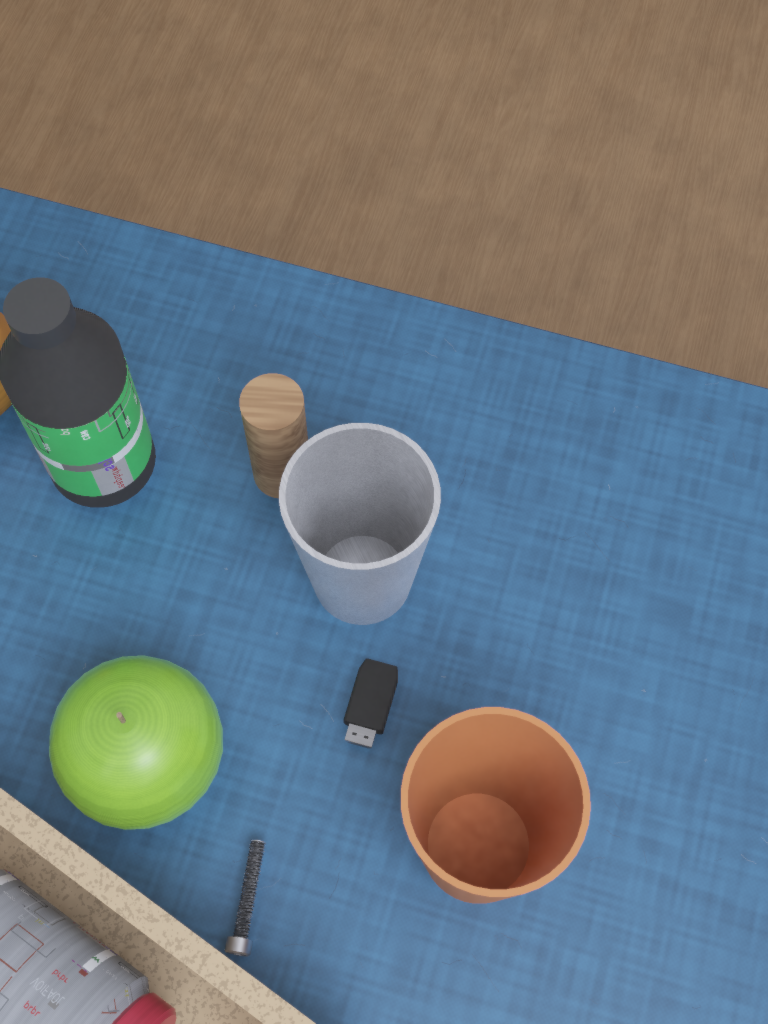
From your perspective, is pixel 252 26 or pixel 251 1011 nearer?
pixel 251 1011

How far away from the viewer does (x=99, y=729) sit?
60.1 cm

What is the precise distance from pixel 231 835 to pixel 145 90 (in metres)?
1.212

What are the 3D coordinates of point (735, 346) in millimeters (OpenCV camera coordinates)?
(393, -185, 1491)

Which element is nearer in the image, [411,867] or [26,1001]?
[26,1001]

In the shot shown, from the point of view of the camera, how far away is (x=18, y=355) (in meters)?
0.615

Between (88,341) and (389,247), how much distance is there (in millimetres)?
962

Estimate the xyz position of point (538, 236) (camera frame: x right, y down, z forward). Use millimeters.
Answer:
(180, -321, 1550)

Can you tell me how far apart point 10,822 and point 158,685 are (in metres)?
0.087

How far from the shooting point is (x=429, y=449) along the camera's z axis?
74.2 cm

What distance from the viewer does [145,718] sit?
0.603 m

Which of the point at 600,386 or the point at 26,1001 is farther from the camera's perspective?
the point at 600,386

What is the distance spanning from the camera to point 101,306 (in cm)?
77.9

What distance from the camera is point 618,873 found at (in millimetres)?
648

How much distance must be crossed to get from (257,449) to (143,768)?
174mm

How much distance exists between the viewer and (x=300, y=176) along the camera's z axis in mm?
1584

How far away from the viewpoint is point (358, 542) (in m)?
0.715
